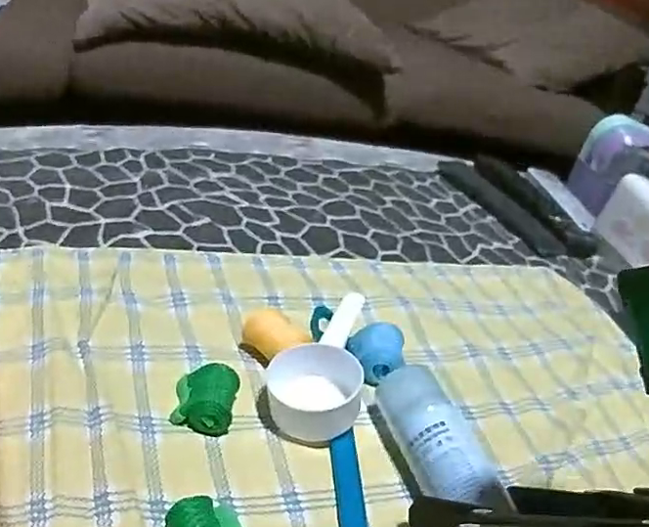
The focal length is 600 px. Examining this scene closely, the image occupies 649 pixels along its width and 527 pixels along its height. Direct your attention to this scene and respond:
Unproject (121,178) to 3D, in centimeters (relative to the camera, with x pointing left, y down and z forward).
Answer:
(15.3, -7.0, 44.5)

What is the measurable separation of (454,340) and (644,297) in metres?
0.220

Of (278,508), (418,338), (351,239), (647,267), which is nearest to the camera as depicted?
(647,267)

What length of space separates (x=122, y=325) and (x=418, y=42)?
1.292m

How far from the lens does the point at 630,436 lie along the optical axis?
13.21 inches

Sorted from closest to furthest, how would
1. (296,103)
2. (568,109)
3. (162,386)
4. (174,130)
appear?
(162,386), (174,130), (296,103), (568,109)

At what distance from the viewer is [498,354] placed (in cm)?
37.1

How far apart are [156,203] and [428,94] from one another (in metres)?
0.819

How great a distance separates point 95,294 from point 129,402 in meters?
0.081

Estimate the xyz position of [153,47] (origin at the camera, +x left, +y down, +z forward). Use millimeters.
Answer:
(259, -348, 881)

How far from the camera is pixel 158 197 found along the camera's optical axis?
1.424ft

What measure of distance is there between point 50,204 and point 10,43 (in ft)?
1.973

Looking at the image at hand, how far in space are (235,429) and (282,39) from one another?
31.46 inches

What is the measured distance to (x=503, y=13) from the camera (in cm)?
150.7

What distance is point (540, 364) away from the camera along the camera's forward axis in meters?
0.375

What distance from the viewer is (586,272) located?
20.96 inches

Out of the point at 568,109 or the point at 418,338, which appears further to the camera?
the point at 568,109

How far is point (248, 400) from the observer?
0.926ft

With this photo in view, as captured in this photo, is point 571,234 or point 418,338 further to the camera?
point 571,234

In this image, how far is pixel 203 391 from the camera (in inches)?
10.23

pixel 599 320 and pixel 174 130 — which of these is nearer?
pixel 599 320

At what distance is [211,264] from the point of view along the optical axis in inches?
14.51

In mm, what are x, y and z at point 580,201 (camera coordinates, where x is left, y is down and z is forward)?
(-300, -84, 675)
